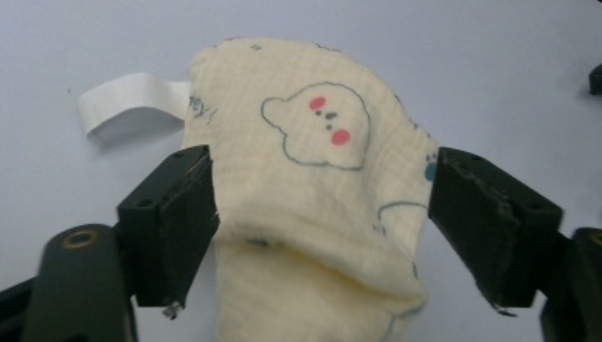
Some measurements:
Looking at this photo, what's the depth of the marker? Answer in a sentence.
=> No marker in view, so I can't say.
Camera-wise, the point at (430,62) or the point at (520,277), which is closer? Answer in a sentence.
=> Weighing the point at (430,62) against the point at (520,277) for camera distance, the nearer is the point at (520,277).
What's the distance to the point at (53,181) from the camera position? Answer in a sentence.
=> As far as I can tell, the point at (53,181) is 18.8 centimetres from the camera.
